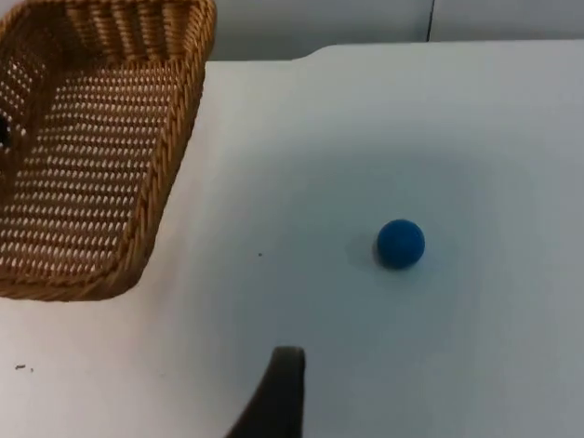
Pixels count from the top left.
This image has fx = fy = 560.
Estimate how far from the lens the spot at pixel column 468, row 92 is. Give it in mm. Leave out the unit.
649

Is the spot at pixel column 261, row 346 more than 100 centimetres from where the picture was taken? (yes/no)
no

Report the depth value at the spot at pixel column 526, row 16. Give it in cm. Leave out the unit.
69.6

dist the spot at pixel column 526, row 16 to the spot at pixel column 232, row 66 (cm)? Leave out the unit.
36.1

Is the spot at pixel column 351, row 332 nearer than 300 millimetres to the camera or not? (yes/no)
no

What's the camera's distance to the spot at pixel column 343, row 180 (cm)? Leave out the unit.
58.6

